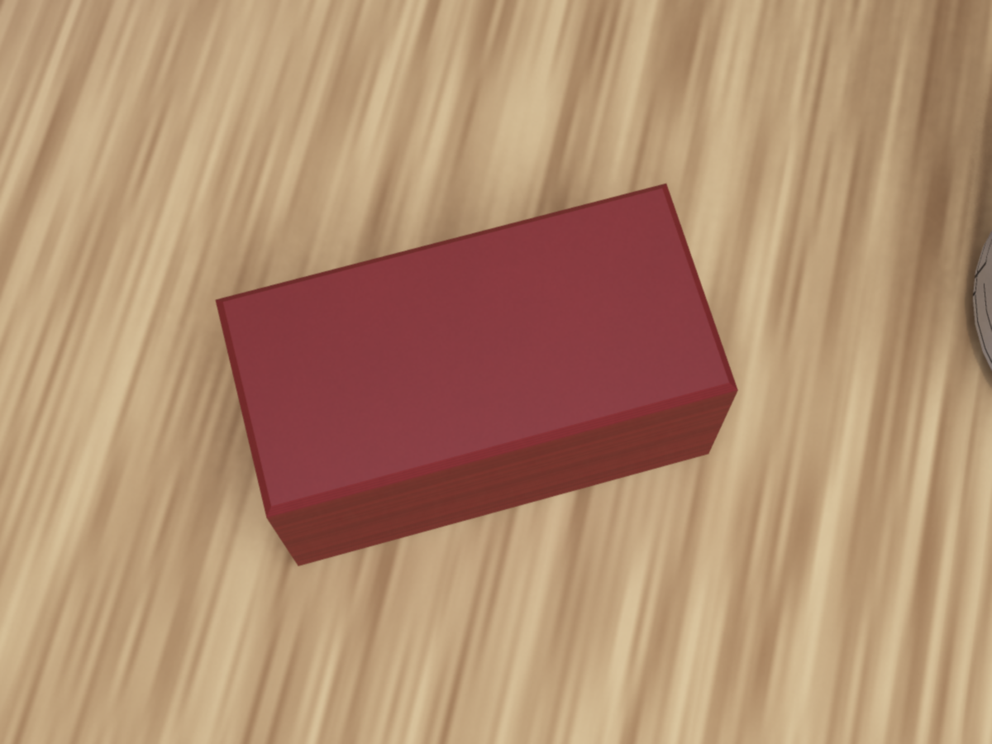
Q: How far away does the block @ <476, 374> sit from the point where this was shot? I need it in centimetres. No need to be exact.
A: 25
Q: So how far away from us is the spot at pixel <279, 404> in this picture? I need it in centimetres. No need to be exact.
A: 25
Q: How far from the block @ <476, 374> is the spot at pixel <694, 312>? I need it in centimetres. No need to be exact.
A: 4
